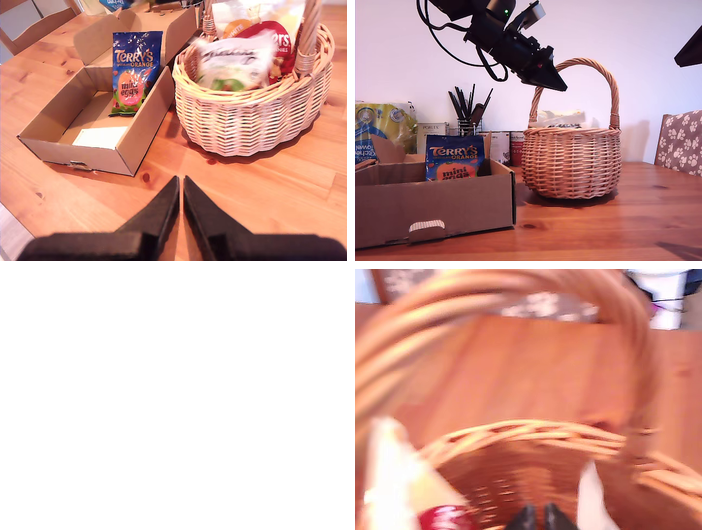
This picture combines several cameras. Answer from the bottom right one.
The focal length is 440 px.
So how far away from us is the spot at pixel x=605, y=449 in this picture? Answer in a sentence.
Seen from the camera, the spot at pixel x=605, y=449 lies at a depth of 243 millimetres.
Looking at this photo, is the spot at pixel x=559, y=420 or the woven basket at x=693, y=514 farther from where the picture was taken? Answer in a sentence.
Given the spot at pixel x=559, y=420 and the woven basket at x=693, y=514, the farther one from the lens is the spot at pixel x=559, y=420.
If you stretched a string from the pale Galaxy bag at x=600, y=518 straight to the spot at pixel x=584, y=274, how long would it be? Answer in a sentence.
The distance of the pale Galaxy bag at x=600, y=518 from the spot at pixel x=584, y=274 is about 109 millimetres.
Along the viewing direction, how far away is the pale Galaxy bag at x=600, y=518? Answer in a sentence.
The distance between the lens and the pale Galaxy bag at x=600, y=518 is 192 millimetres.
How much more distant than the spot at pixel x=372, y=506 is the spot at pixel x=382, y=275? Answer in a sentence.
The spot at pixel x=382, y=275 is farther from the camera than the spot at pixel x=372, y=506 by 378 millimetres.
